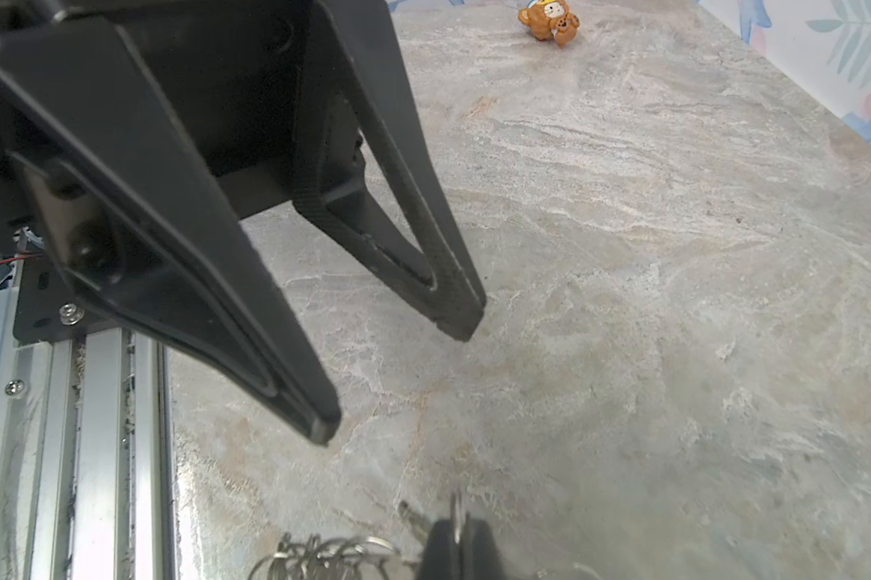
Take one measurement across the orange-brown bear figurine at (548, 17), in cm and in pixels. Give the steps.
Physical size ≈ 6.3 cm
Edge pixels: (533, 0), (570, 41)
Size in the image = √((570 − 533)² + (41 − 0)²) = 55 px
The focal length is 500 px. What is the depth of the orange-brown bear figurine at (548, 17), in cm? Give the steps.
Distance = focal length × physical size / size in the image = 500 × 6.3 / 55 = 57.3 cm
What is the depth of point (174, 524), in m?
0.28
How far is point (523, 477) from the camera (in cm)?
31.3
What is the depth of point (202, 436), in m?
0.31
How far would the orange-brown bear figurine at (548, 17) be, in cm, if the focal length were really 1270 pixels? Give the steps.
Distance = focal length × physical size / size in the image = 1270 × 6.3 / 55 = 145.5 cm
